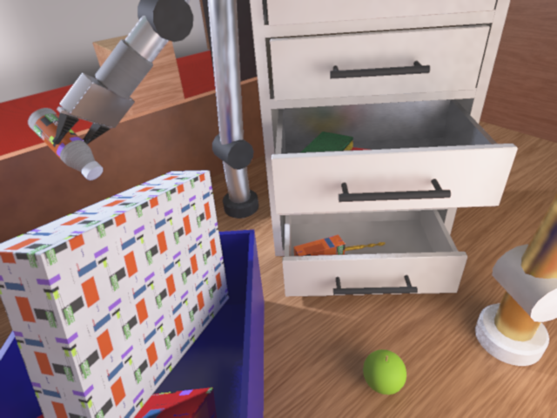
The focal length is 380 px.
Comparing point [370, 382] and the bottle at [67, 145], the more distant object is the bottle at [67, 145].
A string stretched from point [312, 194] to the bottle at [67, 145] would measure 41.5 centimetres.
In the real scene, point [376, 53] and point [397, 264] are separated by 33.1 centimetres, point to point.
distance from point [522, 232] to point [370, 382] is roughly 51.4 centimetres
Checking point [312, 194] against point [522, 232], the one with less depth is point [312, 194].
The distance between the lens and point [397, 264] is 63.8 centimetres.
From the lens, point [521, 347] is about 56.2 centimetres away.
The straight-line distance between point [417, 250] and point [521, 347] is 24.8 centimetres.
